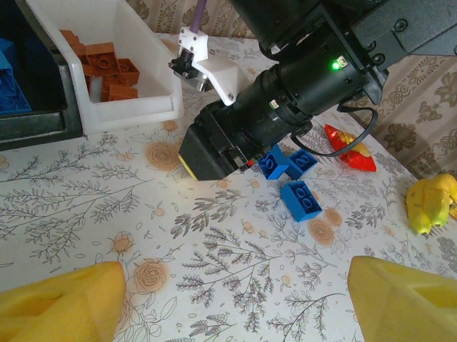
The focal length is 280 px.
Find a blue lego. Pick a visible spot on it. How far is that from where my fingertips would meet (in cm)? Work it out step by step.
Where the fingertips would meet: pixel (236, 273), depth ≈ 9.4 cm
Blue lego: pixel (303, 206), depth ≈ 34.5 cm
Forward = object depth − fingertip depth = 34.5 − 9.4 = 25.1 cm
Right of the fingertips ≈ 8.9 cm
Down from the fingertips ≈ 1.0 cm
Total distance = √(forward² + right² + down²) = √(25.1² + 8.9² + 1.0²) = 26.6 cm
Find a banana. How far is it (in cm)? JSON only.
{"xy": [419, 221], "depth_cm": 43.4}
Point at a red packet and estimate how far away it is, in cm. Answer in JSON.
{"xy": [359, 158], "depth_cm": 47.6}
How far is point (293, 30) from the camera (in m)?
0.195
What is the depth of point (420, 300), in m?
0.063
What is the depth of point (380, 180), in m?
0.504
